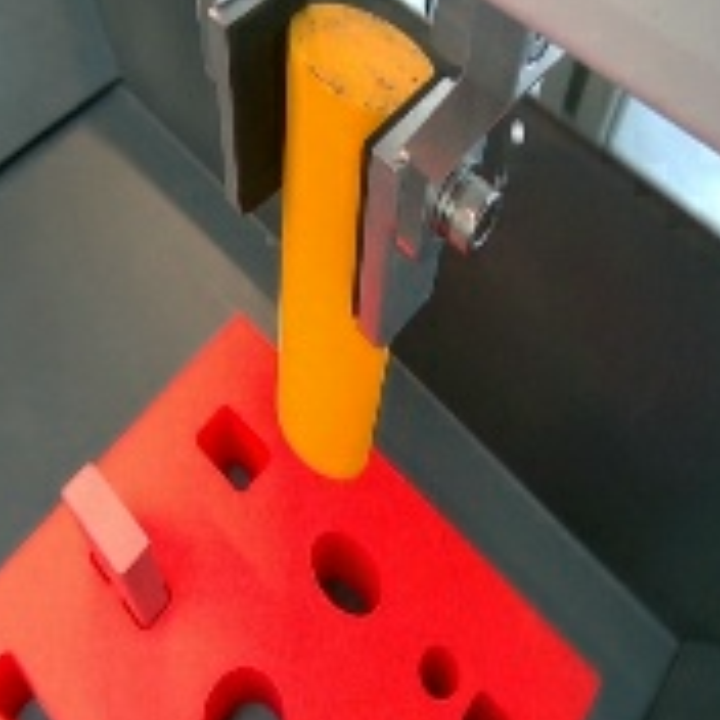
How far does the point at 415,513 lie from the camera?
1.054ft

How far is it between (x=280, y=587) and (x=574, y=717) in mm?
136

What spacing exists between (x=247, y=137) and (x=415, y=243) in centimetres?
5.3

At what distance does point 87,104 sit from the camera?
50.0 cm

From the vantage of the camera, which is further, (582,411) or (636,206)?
(582,411)

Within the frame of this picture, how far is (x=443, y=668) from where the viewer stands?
1.000ft

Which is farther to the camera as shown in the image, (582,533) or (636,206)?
(582,533)

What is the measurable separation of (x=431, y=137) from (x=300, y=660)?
21.7 cm

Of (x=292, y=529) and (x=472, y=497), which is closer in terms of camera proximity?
(x=292, y=529)

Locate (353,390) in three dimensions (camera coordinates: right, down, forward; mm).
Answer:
(-2, 7, 181)

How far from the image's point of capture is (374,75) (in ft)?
0.458

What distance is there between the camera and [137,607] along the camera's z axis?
26.5 centimetres

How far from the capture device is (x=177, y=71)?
0.464 metres

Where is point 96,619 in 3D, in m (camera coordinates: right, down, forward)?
(-0.121, 0.090, 0.283)

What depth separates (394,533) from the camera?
316mm

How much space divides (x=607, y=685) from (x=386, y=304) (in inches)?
10.81

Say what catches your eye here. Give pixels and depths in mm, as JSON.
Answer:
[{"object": "small red upright block", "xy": [124, 546], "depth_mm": 247}, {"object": "red board", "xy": [173, 717], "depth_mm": 269}]

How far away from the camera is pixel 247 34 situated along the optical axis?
0.139 meters
